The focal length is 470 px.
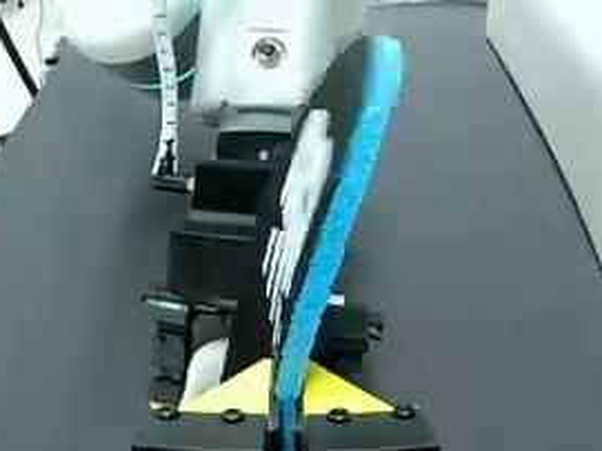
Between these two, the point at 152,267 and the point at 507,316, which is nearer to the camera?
the point at 507,316

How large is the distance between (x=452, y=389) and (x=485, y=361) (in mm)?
33

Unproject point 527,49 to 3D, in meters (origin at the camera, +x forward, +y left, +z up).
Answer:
(0.426, -0.241, 0.181)

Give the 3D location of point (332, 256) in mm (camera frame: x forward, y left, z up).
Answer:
(93, -6, -6)

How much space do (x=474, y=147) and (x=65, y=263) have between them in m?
0.415

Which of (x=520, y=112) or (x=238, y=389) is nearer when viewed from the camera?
(x=238, y=389)

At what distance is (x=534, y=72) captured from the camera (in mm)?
421

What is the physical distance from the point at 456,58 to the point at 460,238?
0.272m

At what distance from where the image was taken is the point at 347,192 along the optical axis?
0.293 feet

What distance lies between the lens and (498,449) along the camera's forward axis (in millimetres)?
265

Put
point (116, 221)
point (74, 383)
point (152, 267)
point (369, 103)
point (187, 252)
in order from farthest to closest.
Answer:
point (116, 221) → point (152, 267) → point (74, 383) → point (187, 252) → point (369, 103)

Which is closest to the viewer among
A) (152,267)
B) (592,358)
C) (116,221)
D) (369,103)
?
(369,103)

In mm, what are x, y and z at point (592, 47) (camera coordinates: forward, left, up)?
(296, -230, 135)

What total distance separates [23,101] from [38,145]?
2142mm

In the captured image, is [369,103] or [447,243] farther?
[447,243]

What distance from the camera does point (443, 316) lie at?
332 mm

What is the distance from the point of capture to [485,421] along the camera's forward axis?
0.916ft

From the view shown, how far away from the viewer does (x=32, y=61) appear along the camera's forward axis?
248.7cm

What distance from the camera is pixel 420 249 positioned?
37.1 centimetres

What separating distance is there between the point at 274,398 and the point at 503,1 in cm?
52.8

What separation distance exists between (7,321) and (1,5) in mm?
4608

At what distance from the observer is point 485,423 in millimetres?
278

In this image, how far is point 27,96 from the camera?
7.320 feet
